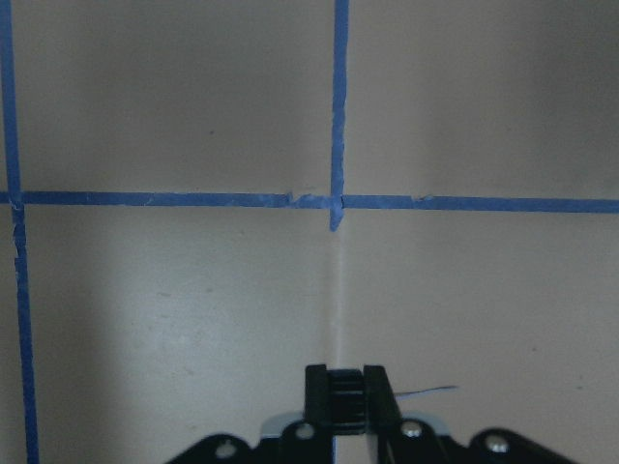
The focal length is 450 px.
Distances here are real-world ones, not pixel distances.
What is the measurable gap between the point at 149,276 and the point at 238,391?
113mm

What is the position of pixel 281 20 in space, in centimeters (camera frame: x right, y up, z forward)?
(-2.1, 15.1, 32.0)

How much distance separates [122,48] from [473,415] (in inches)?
15.08

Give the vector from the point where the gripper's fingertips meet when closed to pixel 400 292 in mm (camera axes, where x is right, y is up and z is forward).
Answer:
(56, 12, 181)

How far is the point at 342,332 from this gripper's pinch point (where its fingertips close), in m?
0.188

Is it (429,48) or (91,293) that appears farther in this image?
(91,293)

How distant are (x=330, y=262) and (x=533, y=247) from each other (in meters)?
0.151

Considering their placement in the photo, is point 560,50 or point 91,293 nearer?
point 560,50

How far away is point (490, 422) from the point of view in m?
0.352

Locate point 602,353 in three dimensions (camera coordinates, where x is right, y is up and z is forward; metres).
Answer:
(0.222, -0.093, 0.342)

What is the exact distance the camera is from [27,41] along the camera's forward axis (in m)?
0.327

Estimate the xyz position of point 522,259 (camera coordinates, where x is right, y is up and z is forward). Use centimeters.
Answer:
(15.8, -2.1, 33.6)

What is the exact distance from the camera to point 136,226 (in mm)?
341

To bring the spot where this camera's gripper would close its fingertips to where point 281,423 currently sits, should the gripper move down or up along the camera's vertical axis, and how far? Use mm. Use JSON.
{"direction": "down", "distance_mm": 93}

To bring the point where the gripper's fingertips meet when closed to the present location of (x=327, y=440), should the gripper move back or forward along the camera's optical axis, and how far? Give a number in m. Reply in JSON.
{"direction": "back", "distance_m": 0.050}

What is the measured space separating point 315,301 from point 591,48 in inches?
10.57

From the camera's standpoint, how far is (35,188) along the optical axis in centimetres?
34.0

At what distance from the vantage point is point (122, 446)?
0.363 m

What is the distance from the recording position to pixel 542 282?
0.337m

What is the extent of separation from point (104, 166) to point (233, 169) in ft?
0.318

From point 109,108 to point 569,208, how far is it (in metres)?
0.346

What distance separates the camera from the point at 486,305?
13.41 inches

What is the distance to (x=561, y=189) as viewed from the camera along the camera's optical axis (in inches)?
12.94

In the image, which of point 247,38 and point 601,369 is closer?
point 247,38

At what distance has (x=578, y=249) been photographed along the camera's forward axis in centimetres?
33.3
